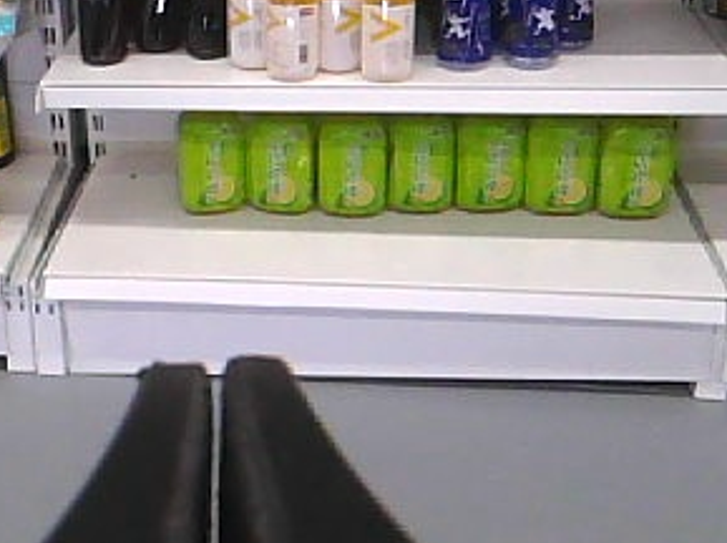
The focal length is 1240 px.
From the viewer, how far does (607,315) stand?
166.9cm

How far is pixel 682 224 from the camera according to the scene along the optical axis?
1808 mm

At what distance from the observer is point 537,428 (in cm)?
168.5

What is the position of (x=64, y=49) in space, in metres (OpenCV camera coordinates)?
(-0.423, -0.314, 1.713)

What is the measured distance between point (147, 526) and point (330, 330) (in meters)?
1.60

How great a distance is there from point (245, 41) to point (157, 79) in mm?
127

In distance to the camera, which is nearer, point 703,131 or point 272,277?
point 272,277

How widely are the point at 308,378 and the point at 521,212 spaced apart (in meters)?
0.39

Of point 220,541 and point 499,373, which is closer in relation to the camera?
point 220,541

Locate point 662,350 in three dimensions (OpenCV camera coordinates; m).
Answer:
(0.381, 0.098, 1.699)

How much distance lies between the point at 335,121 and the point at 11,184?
0.54 meters

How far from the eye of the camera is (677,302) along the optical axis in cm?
166.1

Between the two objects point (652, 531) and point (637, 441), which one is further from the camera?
point (637, 441)

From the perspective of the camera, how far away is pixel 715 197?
1.88 m

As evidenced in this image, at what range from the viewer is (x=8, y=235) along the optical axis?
1.76 m

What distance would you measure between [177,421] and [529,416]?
1.63m

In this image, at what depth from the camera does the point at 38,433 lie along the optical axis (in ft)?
5.38

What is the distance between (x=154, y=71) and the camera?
1.64 metres

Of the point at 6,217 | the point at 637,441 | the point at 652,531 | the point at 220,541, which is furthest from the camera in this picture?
the point at 6,217

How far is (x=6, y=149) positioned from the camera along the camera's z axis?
6.325ft

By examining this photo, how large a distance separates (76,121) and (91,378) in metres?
0.44

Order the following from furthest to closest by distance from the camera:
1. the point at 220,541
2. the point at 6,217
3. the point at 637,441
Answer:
the point at 6,217 → the point at 637,441 → the point at 220,541

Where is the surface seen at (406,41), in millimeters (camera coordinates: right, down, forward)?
(55, -291, 1574)
